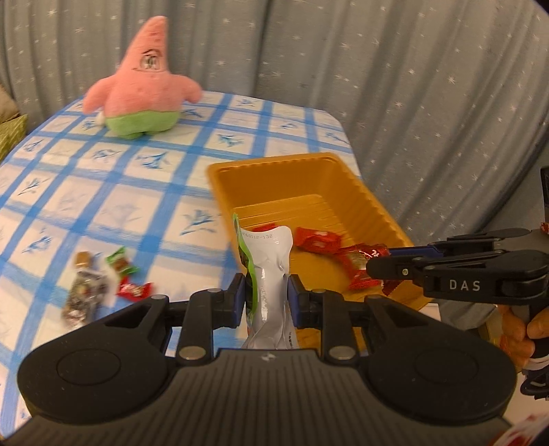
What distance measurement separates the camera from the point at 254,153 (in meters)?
0.483

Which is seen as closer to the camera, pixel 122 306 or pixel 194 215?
pixel 122 306

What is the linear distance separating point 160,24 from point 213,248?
42.8 cm

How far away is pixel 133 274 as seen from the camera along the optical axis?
0.274 m

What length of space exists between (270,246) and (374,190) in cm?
96.7

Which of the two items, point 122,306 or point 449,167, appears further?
point 449,167

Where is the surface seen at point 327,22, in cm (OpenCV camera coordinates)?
(17.1, -55.8, 56.3)

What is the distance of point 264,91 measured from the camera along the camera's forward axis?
751 millimetres

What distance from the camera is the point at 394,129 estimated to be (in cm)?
80.0

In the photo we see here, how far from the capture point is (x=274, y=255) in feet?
0.510

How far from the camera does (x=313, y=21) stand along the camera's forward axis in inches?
22.51

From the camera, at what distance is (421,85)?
2.168ft

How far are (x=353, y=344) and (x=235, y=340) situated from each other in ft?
0.706

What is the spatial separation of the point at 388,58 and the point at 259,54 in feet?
1.335

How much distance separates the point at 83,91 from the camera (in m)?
0.693

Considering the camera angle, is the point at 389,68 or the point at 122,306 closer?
the point at 122,306

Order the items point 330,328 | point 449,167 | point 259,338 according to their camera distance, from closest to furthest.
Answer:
point 330,328 → point 259,338 → point 449,167

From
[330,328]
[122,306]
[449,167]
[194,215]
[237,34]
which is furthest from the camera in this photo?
[449,167]

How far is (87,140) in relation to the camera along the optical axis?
43.3 cm

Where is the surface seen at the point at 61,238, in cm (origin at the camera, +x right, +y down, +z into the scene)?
(-29.5, 3.0, 27.9)

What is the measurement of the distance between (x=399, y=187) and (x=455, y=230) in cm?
44.7

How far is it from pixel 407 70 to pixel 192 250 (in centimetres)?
81.5

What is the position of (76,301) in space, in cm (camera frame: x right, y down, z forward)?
(-21.0, 9.2, 21.1)
